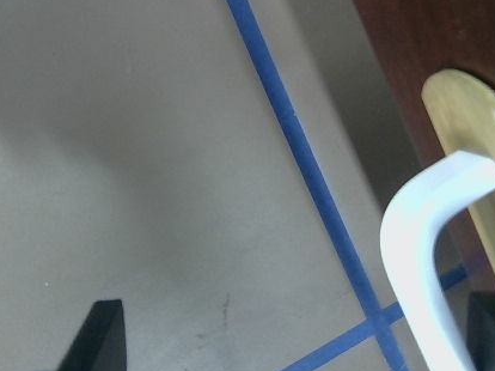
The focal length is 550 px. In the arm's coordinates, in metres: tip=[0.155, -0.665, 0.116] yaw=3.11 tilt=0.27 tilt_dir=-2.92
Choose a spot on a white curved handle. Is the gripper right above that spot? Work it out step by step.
White curved handle: at (452, 184)
Spot straight below the gripper: (213, 216)
Gap right in the image ≈ 0.028 m
Gap up in the image ≈ 0.040 m
Image right, in the arm's axes = (cos(yaw), sin(yaw)) = (cos(3.11), sin(3.11)) = (-1.000, 0.032)
Image up, in the arm's axes = (-sin(yaw), cos(yaw)) = (-0.032, -1.000)
Move = gap right * image right + gap up * image up = 0.028 * (-1.000, 0.032) + 0.040 * (-0.032, -1.000) = (-0.029, -0.039) m
Goal = tip + move = (0.155, -0.665) + (-0.029, -0.039) = (0.126, -0.704) m
Distance to move = sqrt((-0.029)^2 + (-0.039)^2) = 0.049 m
Lined up (within 0.02 m)? 0.049 >= 0.02, so no
